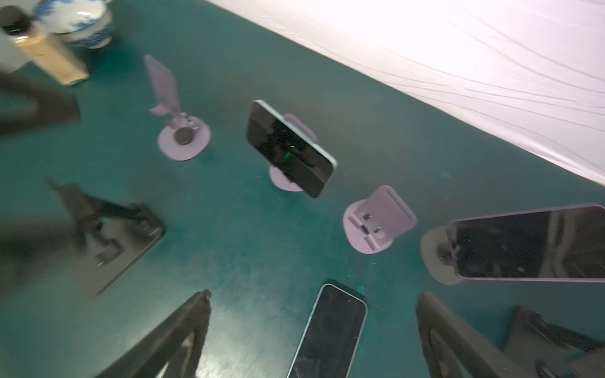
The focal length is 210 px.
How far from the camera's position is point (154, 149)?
377 mm

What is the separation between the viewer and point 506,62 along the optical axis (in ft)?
1.145

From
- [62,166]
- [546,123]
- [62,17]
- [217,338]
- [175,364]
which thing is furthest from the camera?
[62,17]

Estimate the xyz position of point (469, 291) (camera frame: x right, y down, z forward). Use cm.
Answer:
(24.3, 16.0, 33.1)

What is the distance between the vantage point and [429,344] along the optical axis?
0.085 meters

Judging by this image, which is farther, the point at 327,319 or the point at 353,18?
the point at 353,18

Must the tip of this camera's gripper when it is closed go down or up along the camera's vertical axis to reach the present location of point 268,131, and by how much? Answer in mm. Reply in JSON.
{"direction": "up", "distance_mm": 118}

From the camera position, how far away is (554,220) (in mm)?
239

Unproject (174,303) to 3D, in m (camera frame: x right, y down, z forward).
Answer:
(-0.195, 0.159, 0.297)

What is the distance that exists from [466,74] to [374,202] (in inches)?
12.31

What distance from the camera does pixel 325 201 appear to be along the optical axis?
1.199 feet

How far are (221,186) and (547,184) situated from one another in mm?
609

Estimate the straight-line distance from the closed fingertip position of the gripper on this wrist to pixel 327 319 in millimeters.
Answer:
244

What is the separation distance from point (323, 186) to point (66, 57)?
512 millimetres

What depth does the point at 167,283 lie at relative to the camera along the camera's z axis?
0.306 meters

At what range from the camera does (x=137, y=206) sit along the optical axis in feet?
1.069

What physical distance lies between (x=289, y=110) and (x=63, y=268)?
41.6cm

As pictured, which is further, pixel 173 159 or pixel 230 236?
pixel 173 159

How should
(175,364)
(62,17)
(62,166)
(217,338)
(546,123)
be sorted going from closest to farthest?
(175,364) → (217,338) → (62,166) → (546,123) → (62,17)

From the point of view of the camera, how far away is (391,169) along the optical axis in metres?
0.396

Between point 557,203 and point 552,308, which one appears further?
point 557,203

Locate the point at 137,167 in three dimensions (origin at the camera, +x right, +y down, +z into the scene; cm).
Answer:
(-30.0, -2.3, 36.2)

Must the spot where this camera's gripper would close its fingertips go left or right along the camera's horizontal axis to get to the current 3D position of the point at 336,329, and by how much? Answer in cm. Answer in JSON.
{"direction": "right", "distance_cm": 3.3}

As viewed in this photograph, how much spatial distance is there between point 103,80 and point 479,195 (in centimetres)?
75.0

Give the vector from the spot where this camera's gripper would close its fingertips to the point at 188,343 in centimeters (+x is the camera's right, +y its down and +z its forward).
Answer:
(-4.4, 0.4, -1.8)

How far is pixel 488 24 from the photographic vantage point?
32.1cm

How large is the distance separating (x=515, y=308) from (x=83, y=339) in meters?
0.611
